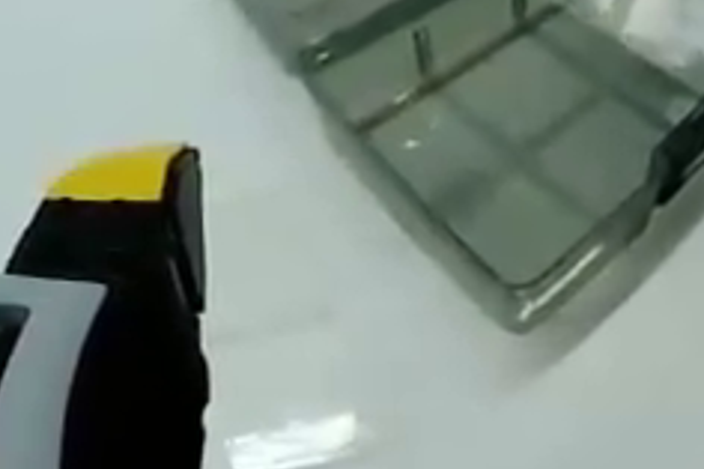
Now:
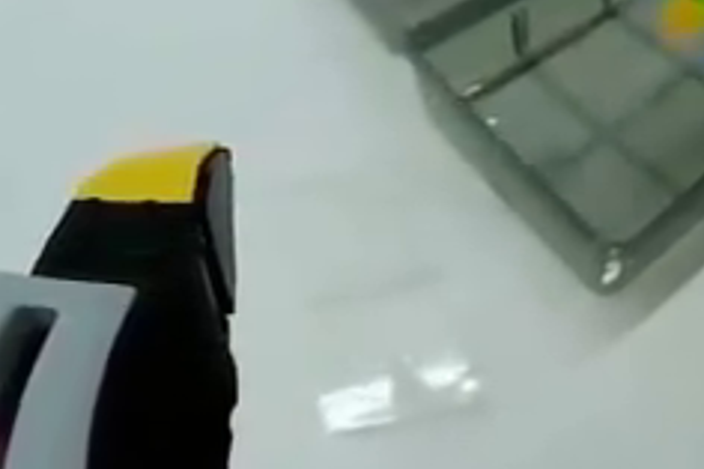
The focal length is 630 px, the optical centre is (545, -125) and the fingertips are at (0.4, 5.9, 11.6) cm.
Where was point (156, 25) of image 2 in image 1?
[65, 45]
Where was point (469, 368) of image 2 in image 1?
[378, 412]
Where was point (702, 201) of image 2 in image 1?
[617, 234]
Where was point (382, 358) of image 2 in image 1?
[290, 401]
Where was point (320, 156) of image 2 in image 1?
[226, 185]
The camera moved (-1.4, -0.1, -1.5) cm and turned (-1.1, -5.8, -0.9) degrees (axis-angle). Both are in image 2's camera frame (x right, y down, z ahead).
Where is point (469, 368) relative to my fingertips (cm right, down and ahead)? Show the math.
Same point in image 1: (378, 412)
Lens distortion: too large to triangulate
Estimated depth ≈ 15.1 cm
Right of the camera ≈ -2.4 cm
Down from the camera ≈ 15.4 cm
From the fingertips = (right, down, depth) − fingertips = (-2.4, 15.4, 15.1) − (0.4, 5.9, 11.6) = (-2.8, 9.5, 3.5) cm
Would the fingertips close on that exact spot? no
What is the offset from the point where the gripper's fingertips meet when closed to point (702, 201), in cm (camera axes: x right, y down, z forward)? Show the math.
Same point in image 1: (617, 234)
Lens distortion: too large to triangulate
Estimated depth ≈ 18.3 cm
Right of the camera ≈ 5.2 cm
Down from the camera ≈ 10.7 cm
From the fingertips = (right, down, depth) − fingertips = (5.2, 10.7, 18.3) − (0.4, 5.9, 11.6) = (4.8, 4.8, 6.7) cm
Would the fingertips close on that exact spot? no
